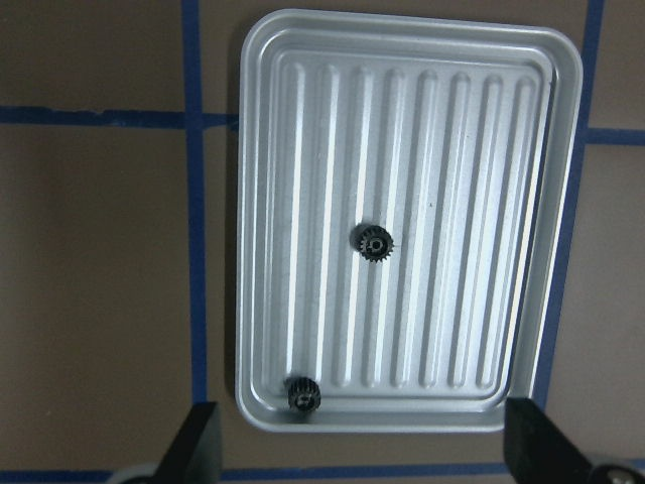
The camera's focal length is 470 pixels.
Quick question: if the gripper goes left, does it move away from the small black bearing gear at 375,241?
Yes
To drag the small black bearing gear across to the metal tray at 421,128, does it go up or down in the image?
up
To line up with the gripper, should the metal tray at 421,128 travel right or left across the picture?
left
